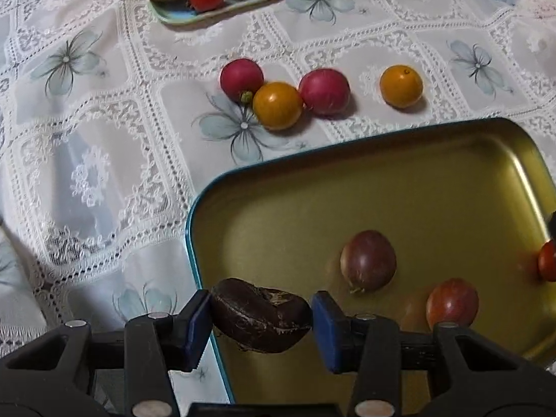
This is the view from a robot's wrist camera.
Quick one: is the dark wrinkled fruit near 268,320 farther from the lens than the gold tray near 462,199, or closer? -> Closer
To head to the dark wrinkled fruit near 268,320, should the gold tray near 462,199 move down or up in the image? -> Down
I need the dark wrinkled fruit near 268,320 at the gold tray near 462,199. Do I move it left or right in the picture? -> Right
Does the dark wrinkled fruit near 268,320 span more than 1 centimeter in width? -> Yes
